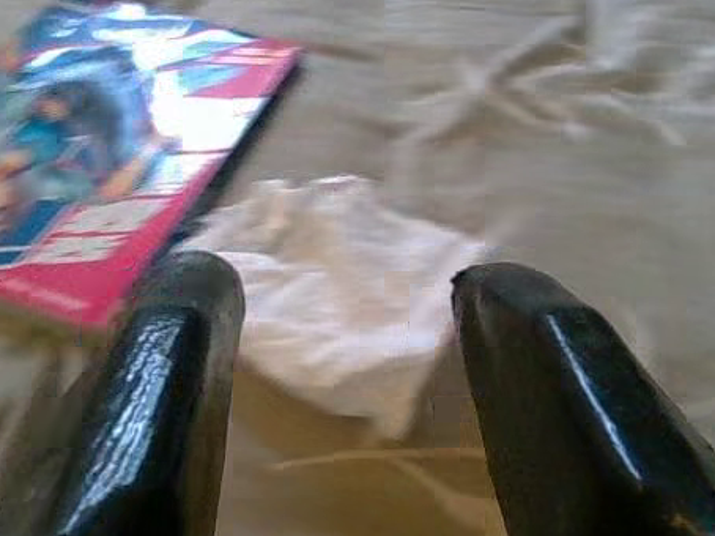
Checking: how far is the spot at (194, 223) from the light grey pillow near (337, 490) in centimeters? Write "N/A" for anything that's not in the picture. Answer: N/A
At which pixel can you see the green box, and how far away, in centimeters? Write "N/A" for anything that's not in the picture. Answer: N/A
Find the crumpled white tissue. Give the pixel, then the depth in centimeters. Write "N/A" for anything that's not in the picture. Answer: (336, 287), 24.2 cm
